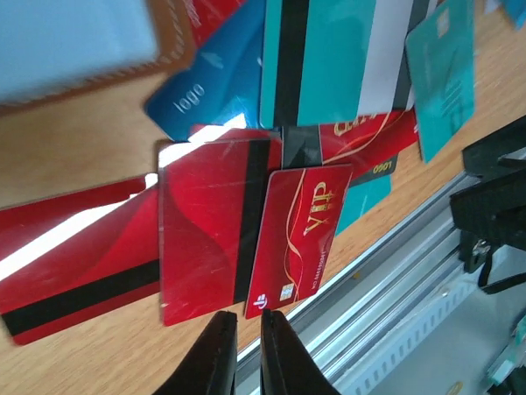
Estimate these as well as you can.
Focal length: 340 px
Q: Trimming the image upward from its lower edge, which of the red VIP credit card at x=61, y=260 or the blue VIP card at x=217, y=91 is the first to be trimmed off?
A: The red VIP credit card
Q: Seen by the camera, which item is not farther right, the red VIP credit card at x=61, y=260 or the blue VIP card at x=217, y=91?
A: The red VIP credit card
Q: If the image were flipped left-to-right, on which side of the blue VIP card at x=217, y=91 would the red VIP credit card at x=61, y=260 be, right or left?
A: Right
